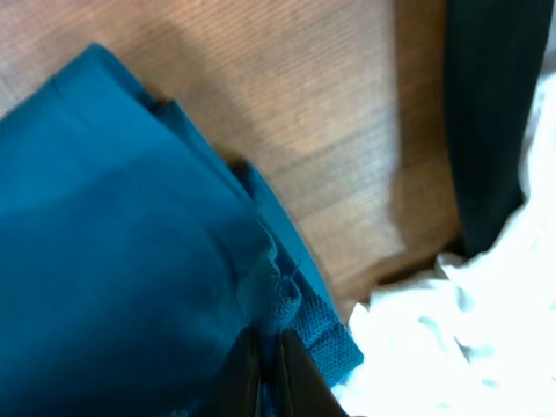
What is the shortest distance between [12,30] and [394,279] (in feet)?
0.704

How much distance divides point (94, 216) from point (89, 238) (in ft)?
0.035

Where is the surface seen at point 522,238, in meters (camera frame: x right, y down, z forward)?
(0.110, 0.013, 0.169)

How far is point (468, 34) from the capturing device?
0.508 ft

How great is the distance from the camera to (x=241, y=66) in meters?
0.155

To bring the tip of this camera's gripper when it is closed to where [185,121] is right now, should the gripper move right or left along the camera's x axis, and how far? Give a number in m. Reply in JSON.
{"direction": "left", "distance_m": 0.037}

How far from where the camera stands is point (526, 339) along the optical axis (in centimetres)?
19.3

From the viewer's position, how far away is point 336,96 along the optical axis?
0.555 feet

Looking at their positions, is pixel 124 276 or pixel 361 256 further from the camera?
pixel 361 256

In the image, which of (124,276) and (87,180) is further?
(124,276)

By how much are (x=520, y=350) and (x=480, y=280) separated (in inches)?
2.00

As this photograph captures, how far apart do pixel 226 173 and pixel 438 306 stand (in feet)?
0.447

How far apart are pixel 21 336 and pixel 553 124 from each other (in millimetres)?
259

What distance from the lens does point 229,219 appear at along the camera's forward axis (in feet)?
0.557

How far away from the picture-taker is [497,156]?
15.9 centimetres

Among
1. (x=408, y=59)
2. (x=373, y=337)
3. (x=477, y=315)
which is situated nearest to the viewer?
(x=408, y=59)

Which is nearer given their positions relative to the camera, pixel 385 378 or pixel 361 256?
pixel 361 256

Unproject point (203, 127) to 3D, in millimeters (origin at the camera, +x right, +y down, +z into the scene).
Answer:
(-32, -35, 162)

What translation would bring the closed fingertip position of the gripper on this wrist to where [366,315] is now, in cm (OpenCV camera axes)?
(5.3, 2.8, 12.6)

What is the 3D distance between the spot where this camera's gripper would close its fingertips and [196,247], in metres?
0.089

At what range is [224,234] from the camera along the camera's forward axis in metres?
0.173

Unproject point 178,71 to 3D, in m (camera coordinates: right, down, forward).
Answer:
(-0.040, -0.055, 0.150)

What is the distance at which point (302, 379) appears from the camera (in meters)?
0.066

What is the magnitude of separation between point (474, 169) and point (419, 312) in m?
0.088

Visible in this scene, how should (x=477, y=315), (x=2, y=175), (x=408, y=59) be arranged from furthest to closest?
(x=477, y=315)
(x=408, y=59)
(x=2, y=175)

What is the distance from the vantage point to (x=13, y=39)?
0.437ft

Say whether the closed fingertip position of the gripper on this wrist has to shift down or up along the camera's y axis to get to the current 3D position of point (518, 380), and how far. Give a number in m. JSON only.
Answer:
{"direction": "down", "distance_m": 0.059}
